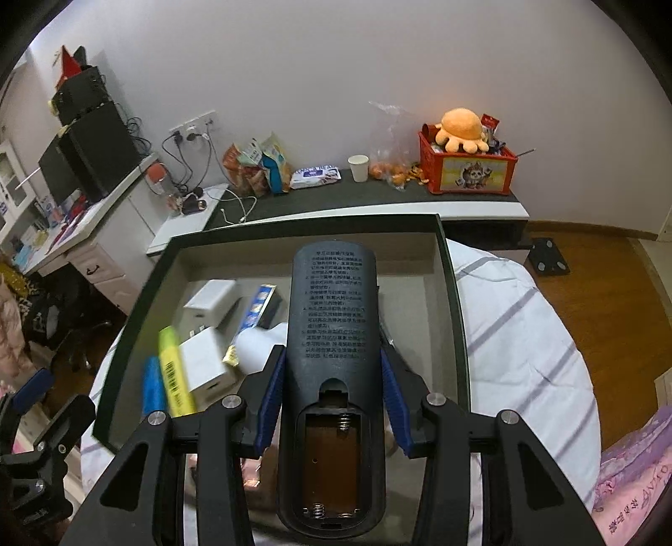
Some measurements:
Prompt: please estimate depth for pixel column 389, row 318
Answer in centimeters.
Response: about 21.2 centimeters

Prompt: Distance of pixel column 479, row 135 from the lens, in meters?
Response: about 0.660 meters

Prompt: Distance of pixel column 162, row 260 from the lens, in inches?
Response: about 9.5 inches

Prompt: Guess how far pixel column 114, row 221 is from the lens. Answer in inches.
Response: about 27.7 inches

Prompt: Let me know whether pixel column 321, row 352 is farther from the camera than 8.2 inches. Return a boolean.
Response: false

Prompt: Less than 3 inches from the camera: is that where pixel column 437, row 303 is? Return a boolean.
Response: false

